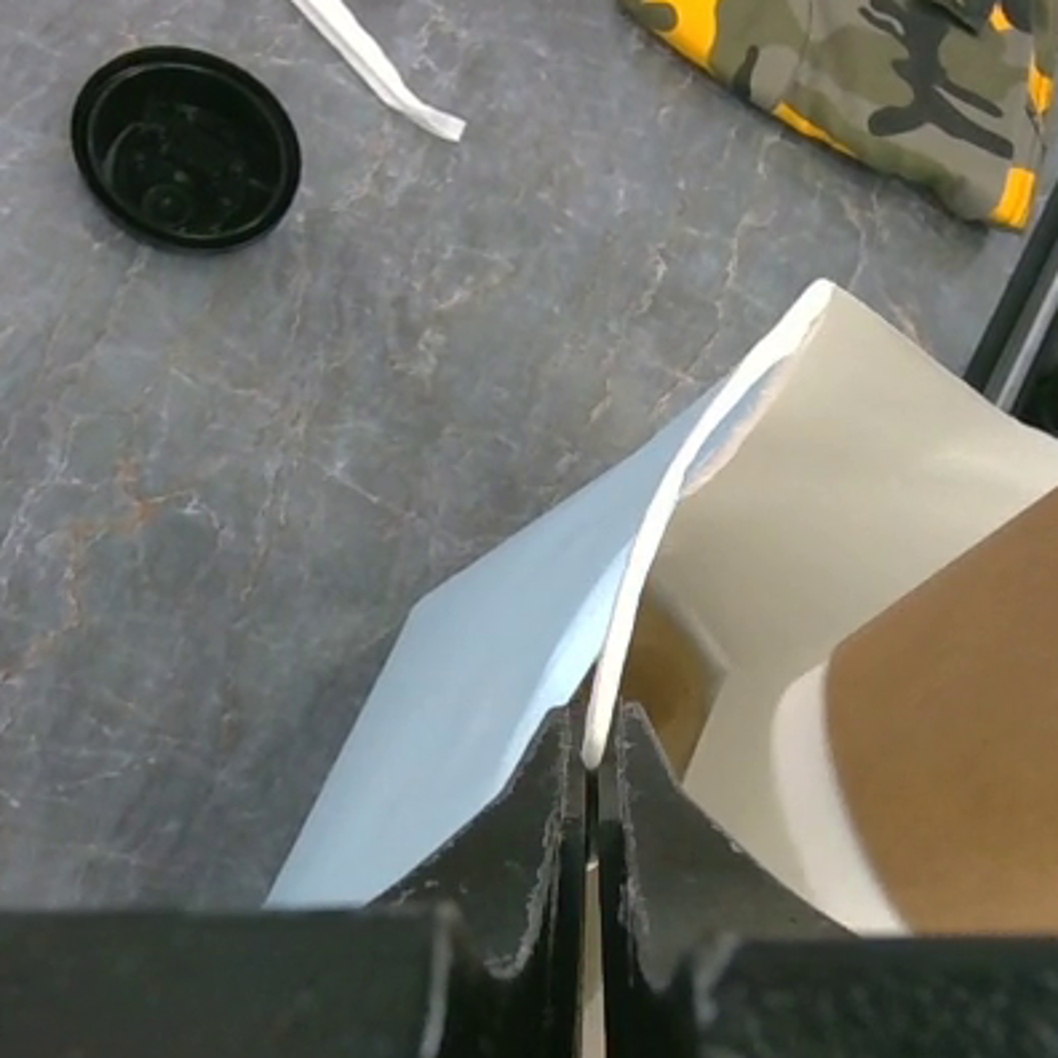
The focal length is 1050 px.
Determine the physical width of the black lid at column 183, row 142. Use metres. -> 0.088 m.
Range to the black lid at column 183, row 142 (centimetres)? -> 44.8 cm.
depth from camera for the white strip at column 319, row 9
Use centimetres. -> 49.1 cm.
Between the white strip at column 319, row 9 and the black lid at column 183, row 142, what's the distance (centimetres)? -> 10.4 cm.
